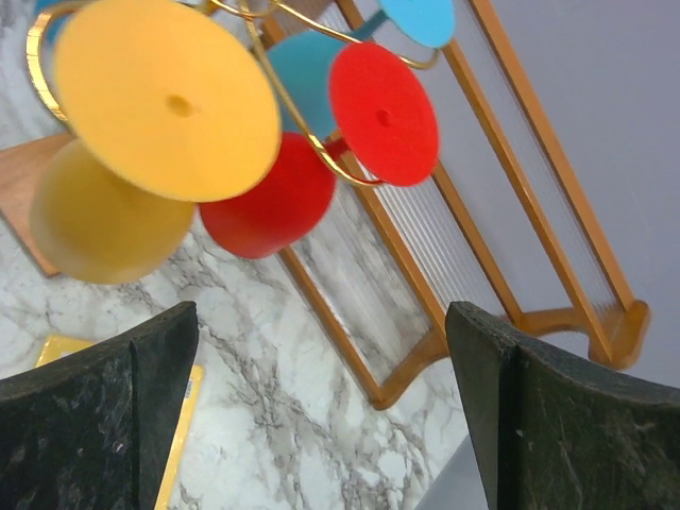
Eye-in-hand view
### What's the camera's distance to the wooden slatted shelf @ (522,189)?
Its depth is about 36.5 cm.

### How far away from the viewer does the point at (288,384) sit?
About 51.5 cm from the camera.

